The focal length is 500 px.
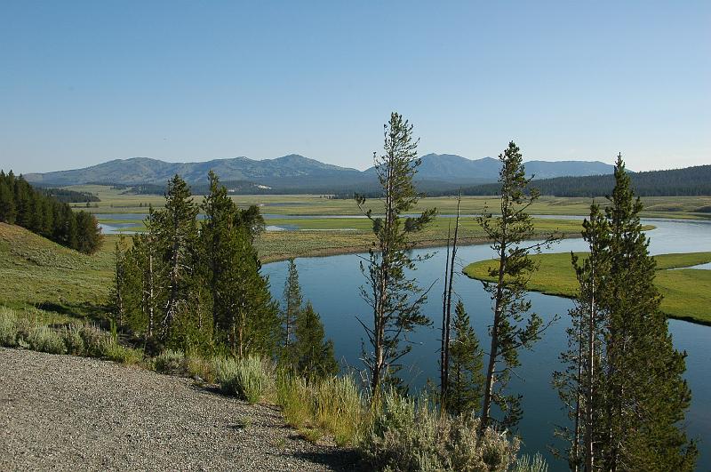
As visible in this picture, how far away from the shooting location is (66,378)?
1045 centimetres

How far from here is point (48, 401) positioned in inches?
356

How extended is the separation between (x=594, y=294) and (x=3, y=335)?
18.7 metres

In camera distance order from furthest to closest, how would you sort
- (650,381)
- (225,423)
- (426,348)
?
(426,348) > (650,381) > (225,423)

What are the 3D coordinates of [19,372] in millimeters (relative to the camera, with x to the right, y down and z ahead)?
(-7135, 2903, 10500)

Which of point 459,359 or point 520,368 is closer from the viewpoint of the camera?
point 459,359

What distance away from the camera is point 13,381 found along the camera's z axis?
9891 mm

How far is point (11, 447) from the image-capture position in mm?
6938

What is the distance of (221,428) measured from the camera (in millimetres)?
8477

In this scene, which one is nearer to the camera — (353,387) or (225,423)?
(225,423)

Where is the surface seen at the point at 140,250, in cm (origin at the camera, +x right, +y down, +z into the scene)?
(-1748, 116, 4031)

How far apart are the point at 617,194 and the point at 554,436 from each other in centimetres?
1345

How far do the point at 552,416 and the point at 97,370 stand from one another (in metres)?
25.5

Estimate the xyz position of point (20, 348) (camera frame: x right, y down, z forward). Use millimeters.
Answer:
(-8883, 2996, 13141)

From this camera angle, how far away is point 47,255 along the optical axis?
6788 cm

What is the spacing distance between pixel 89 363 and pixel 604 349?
20.3 m

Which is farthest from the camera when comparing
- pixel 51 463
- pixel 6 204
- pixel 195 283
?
pixel 6 204

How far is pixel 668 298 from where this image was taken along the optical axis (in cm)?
5666

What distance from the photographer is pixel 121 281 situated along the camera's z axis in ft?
126

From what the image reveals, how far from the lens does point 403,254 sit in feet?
78.9

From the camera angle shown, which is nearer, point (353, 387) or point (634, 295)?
point (353, 387)

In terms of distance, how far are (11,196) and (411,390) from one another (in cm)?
7680

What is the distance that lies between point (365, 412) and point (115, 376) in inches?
225
